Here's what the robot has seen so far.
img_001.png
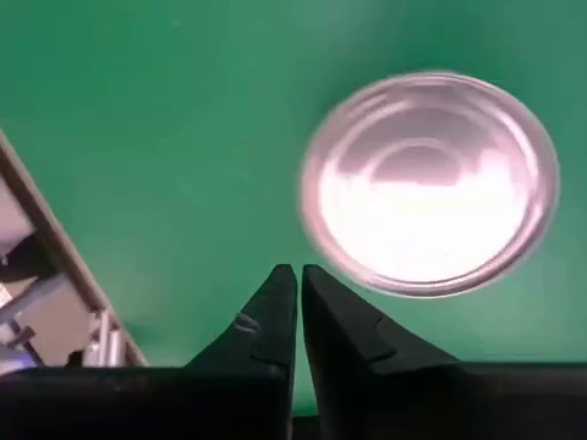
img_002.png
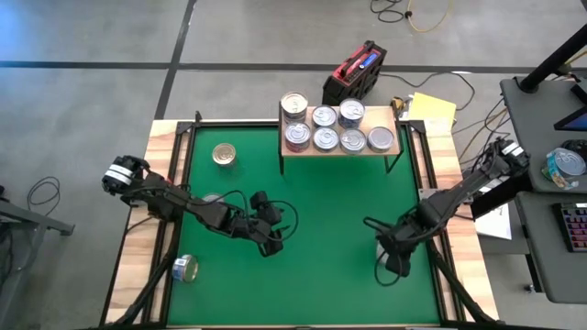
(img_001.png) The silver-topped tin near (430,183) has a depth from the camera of fourteen centimetres.
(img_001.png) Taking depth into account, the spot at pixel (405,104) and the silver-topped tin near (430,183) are three centimetres apart.
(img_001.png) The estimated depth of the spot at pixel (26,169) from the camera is twenty-four centimetres.
